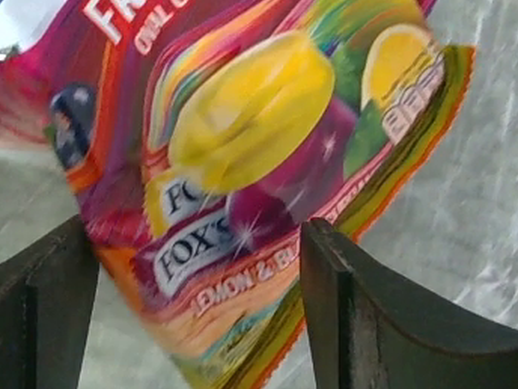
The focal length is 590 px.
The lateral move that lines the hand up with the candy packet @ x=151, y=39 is 0.013 m left.
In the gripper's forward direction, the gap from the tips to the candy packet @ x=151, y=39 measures 0.021 m.
